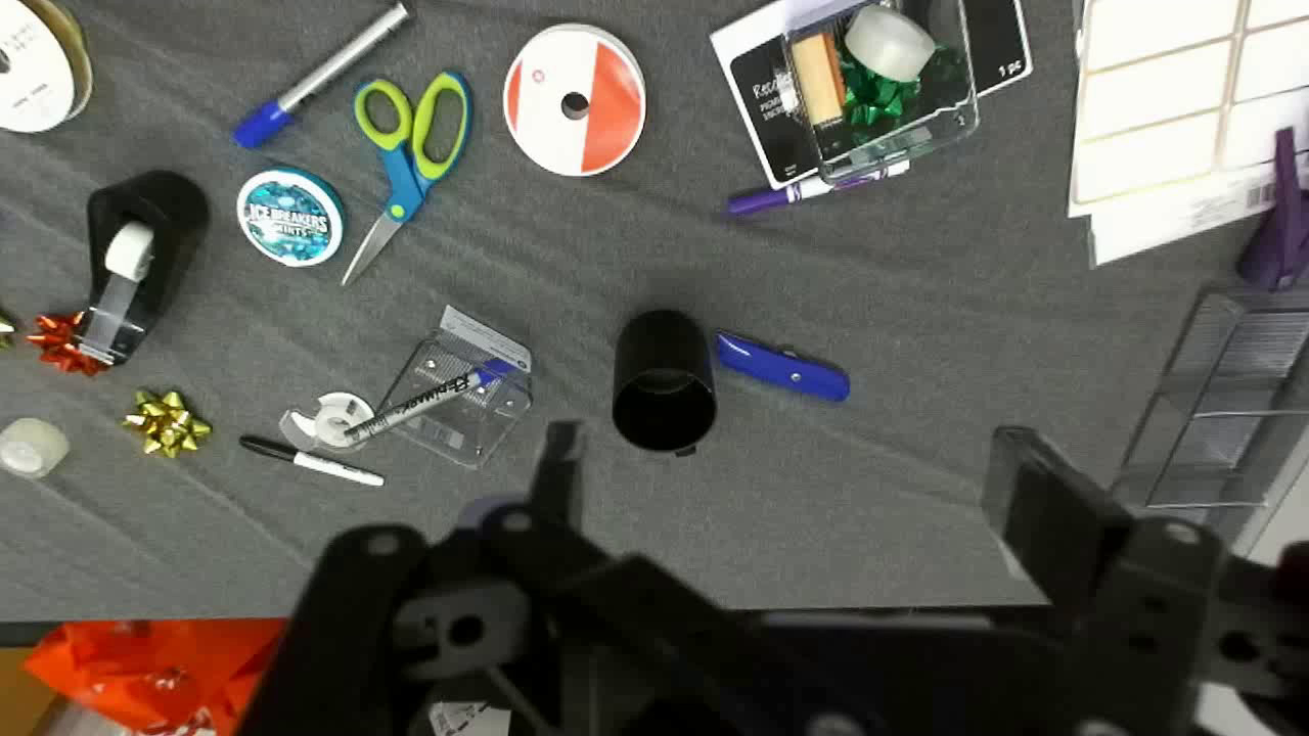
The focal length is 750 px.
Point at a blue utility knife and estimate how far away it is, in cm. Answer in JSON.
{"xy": [782, 366], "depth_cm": 66.7}
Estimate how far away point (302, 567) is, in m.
0.834
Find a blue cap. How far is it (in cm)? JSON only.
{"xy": [494, 370], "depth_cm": 64.8}
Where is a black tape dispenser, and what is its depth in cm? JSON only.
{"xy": [163, 234], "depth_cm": 54.5}
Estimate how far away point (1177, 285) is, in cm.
64.4
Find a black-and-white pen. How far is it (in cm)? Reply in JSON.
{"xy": [318, 465], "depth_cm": 73.3}
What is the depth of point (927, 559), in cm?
83.9
